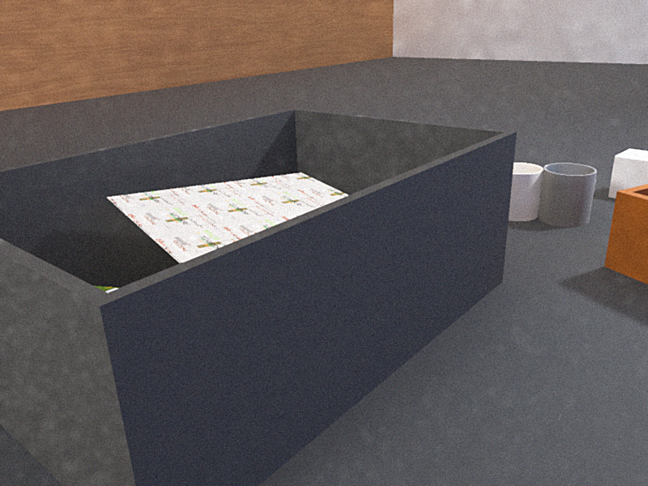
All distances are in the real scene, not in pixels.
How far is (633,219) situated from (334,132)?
467 millimetres

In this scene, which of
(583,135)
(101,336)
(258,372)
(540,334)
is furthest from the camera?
(583,135)

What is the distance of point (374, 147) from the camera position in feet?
2.95

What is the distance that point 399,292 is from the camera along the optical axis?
1.995ft

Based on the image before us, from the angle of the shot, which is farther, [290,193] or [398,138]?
[398,138]

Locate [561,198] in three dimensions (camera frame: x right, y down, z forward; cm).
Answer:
(42.3, -8.0, 101.9)

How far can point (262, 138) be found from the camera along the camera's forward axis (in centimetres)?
93.9

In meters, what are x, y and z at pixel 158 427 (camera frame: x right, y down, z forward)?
(-0.113, 0.126, 0.390)

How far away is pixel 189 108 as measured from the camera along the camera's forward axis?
8.194 feet

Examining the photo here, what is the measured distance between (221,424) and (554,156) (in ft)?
4.34

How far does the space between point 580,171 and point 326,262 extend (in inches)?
29.87

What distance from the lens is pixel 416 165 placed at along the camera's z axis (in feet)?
2.81

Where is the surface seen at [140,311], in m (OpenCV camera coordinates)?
(-0.115, 0.043, 0.358)

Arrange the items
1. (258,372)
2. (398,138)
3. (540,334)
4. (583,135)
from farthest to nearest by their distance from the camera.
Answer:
(583,135), (398,138), (540,334), (258,372)

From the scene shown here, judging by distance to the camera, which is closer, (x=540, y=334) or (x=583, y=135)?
(x=540, y=334)

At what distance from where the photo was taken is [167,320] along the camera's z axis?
14.78 inches

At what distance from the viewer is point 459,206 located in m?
0.67

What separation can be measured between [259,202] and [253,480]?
0.36 m

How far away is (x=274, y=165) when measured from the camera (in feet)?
3.20

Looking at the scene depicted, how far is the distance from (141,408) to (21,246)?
39.8cm

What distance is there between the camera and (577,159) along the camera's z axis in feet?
4.83

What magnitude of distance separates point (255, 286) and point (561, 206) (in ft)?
2.51

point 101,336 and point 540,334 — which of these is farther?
point 540,334
